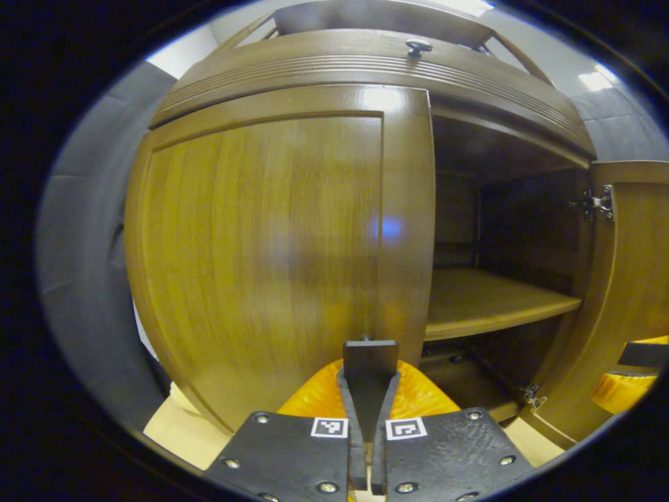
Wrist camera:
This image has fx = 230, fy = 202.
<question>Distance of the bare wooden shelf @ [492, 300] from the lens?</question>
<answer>roughly 24.4 cm</answer>
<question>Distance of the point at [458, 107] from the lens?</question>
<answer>roughly 14.9 cm</answer>
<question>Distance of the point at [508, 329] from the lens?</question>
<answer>roughly 36.6 cm</answer>
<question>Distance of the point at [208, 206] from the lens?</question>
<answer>roughly 15.0 cm</answer>
